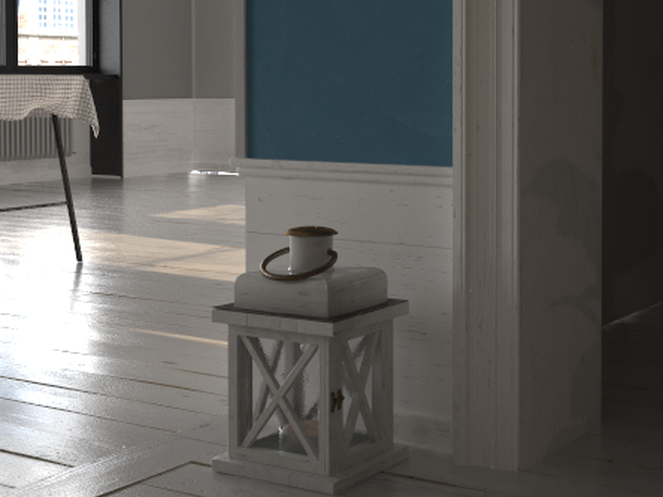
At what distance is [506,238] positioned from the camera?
260 cm

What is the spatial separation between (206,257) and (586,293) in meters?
3.02

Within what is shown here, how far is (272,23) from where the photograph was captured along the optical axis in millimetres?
2895

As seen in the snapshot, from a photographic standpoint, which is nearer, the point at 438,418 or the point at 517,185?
the point at 517,185

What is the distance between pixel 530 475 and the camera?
263cm

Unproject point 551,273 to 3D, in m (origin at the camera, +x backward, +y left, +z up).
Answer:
(-2.73, -0.45, -0.05)

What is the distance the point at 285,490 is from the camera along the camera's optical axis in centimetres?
254

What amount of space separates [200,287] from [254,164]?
2023 mm

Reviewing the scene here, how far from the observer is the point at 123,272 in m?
5.27

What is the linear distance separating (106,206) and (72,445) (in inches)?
203

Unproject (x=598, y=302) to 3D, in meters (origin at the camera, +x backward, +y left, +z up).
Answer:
(-2.94, -0.59, -0.12)

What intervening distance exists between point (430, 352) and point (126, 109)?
766 centimetres

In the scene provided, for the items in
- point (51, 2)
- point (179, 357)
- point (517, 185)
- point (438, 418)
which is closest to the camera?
point (517, 185)

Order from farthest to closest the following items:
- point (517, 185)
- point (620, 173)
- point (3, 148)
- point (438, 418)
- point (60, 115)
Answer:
point (3, 148) > point (60, 115) > point (620, 173) > point (438, 418) > point (517, 185)

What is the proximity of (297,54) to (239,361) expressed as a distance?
695 millimetres

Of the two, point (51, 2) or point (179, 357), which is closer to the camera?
point (179, 357)

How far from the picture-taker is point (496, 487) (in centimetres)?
256

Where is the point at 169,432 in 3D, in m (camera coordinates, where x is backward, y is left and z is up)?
(-2.96, 0.36, -0.40)

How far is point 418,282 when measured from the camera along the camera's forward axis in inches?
109

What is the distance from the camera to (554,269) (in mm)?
2740

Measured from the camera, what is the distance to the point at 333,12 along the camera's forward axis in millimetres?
2805

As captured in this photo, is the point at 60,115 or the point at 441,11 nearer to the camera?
the point at 441,11

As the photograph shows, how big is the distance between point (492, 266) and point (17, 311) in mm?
2263
